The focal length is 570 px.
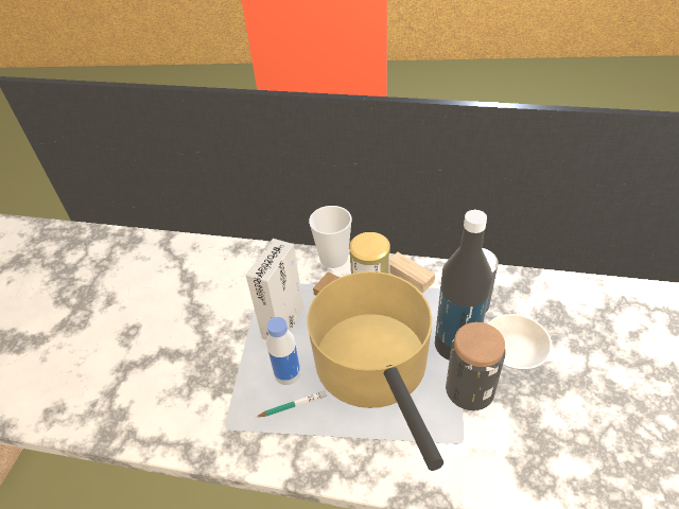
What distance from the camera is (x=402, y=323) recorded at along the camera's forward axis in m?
1.03

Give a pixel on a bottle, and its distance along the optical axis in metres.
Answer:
[464,284], 0.841 metres

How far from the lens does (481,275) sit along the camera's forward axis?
0.84 metres

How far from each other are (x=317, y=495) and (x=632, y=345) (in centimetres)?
59.3

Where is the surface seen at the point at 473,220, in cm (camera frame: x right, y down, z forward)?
(18.5, -4.8, 78.3)

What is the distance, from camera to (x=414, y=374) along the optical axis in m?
0.90

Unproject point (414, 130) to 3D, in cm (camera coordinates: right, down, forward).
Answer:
(17.4, -28.8, 132.3)

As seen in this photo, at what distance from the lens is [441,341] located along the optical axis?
0.96m

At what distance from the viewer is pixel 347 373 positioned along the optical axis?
0.86 metres

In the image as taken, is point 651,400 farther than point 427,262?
No

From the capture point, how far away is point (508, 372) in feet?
3.14

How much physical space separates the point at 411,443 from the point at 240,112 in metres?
0.89

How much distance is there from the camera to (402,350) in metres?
0.99

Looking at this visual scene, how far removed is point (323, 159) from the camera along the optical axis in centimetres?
143.5

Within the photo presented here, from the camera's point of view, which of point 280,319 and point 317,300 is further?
point 317,300

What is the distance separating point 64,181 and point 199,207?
0.42 meters

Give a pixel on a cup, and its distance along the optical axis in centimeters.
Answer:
(335,242), 108.4 centimeters

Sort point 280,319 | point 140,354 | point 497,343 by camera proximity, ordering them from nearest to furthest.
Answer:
point 497,343 < point 280,319 < point 140,354

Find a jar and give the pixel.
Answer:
(474, 366)

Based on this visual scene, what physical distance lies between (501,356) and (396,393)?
6.42 inches
